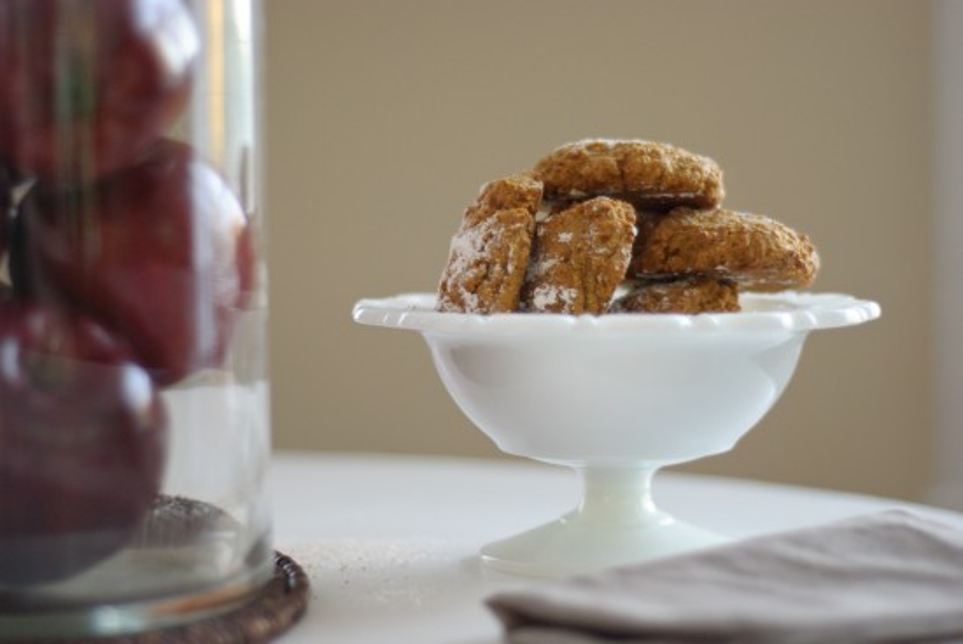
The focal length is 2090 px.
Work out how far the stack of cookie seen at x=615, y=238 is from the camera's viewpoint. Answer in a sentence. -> The stack of cookie seen at x=615, y=238 sits 0.774 metres from the camera.
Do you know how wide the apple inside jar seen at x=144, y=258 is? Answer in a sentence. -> From the image, the width of the apple inside jar seen at x=144, y=258 is estimated at 0.074 metres.
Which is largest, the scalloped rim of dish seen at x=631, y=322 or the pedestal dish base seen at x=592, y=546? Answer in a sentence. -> Between the pedestal dish base seen at x=592, y=546 and the scalloped rim of dish seen at x=631, y=322, the bigger item is the scalloped rim of dish.
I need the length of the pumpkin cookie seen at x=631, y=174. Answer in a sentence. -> Judging from the image, the pumpkin cookie seen at x=631, y=174 is about 0.074 metres long.
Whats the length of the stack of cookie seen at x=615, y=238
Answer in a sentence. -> Tip to tip, the stack of cookie seen at x=615, y=238 measures about 0.137 metres.
